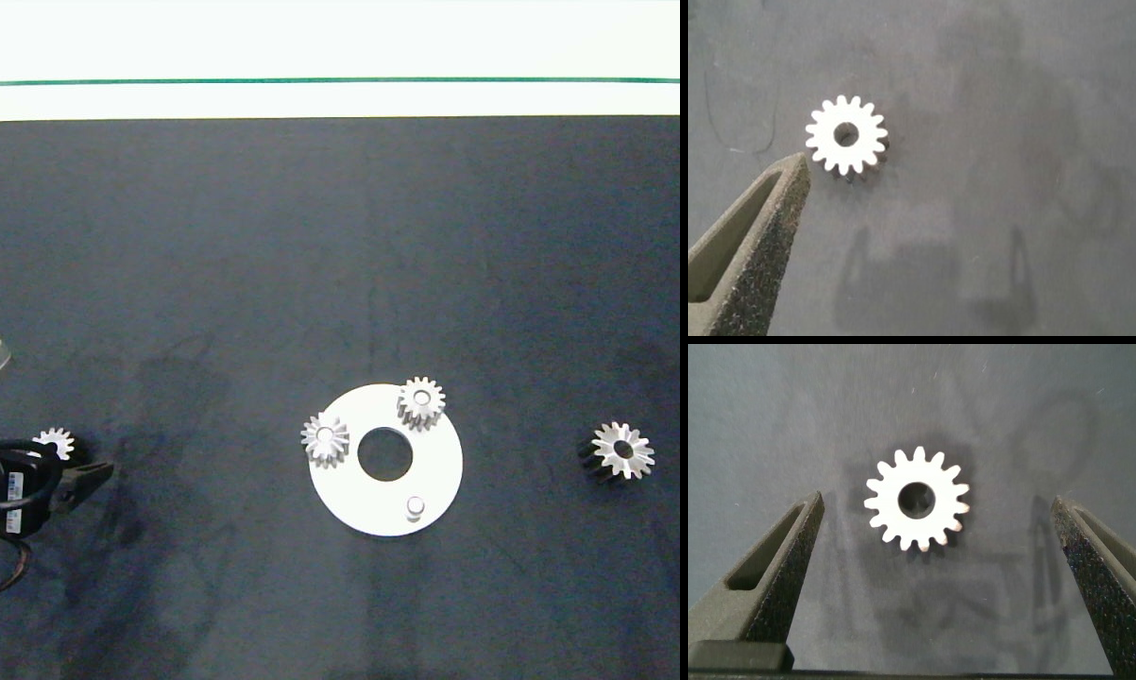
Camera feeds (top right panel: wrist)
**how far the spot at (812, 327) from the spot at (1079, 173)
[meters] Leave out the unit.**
0.209

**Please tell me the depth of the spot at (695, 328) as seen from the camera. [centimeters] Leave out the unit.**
7.3

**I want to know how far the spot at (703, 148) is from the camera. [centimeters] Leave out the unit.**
30.9

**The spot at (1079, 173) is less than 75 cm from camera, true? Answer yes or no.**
yes

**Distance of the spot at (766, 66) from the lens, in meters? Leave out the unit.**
0.318

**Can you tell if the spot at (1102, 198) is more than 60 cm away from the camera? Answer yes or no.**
no

